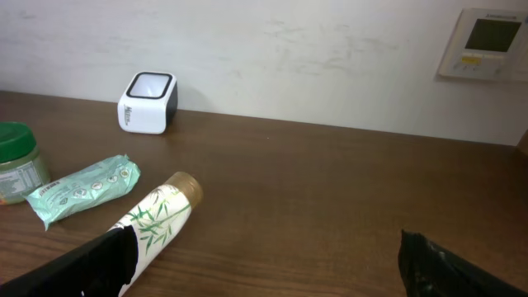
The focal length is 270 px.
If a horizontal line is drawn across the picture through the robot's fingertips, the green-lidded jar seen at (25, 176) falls above it.
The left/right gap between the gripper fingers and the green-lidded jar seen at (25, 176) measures 29 centimeters left.
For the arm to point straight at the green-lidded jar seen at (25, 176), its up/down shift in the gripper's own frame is 9 centimeters down.
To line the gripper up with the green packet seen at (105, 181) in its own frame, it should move 20 centimeters left and 11 centimeters down.
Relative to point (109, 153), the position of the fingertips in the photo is lower.
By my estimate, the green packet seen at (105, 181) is 33 centimeters from the camera.
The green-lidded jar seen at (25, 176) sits 32 centimeters from the camera.
